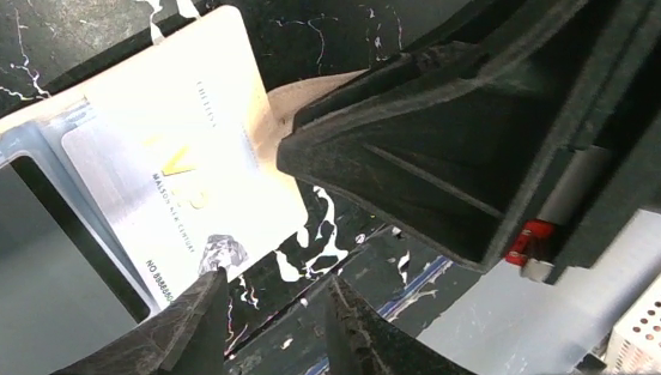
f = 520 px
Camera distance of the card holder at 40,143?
147 millimetres
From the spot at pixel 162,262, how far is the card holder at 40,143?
65 millimetres
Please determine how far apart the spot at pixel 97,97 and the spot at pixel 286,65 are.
77 millimetres
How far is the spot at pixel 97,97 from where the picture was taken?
154 millimetres
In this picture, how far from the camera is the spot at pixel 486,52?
134 millimetres
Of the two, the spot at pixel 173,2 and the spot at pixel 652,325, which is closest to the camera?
The spot at pixel 173,2
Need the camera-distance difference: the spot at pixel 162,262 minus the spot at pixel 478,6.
26 millimetres
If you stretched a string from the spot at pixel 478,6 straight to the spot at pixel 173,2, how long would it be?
96 millimetres
